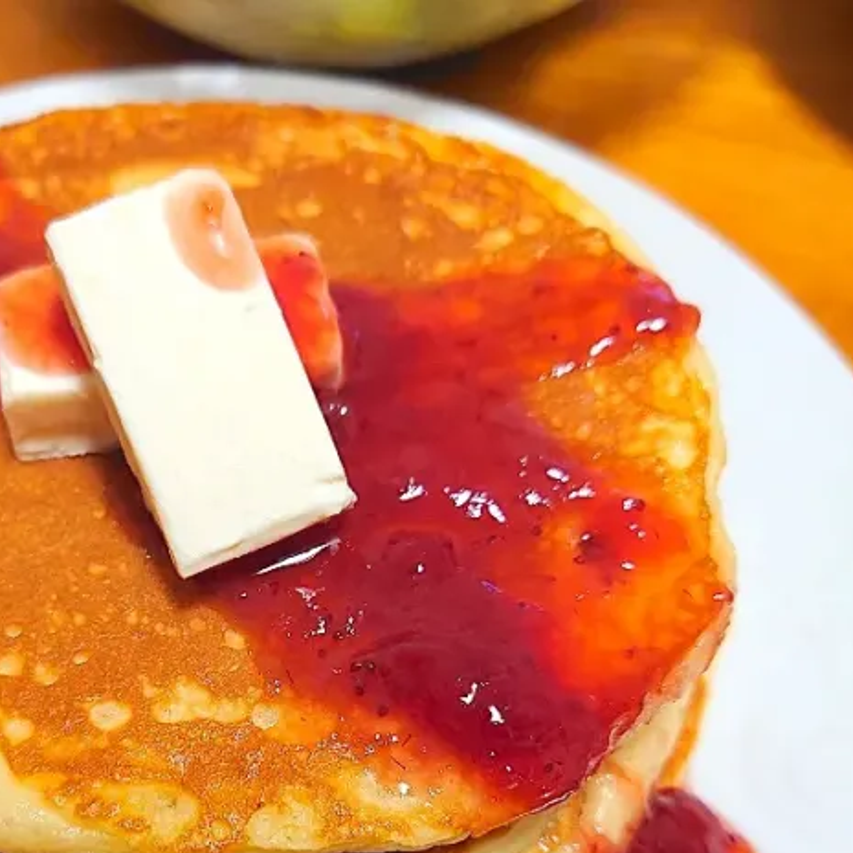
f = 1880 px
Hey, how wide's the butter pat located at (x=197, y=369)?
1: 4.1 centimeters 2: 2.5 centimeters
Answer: 2
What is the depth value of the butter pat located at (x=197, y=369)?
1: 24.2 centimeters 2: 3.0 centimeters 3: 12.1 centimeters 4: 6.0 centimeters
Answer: 1
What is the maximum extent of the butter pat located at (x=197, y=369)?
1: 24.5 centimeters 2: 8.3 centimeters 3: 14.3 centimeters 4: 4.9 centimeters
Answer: 4
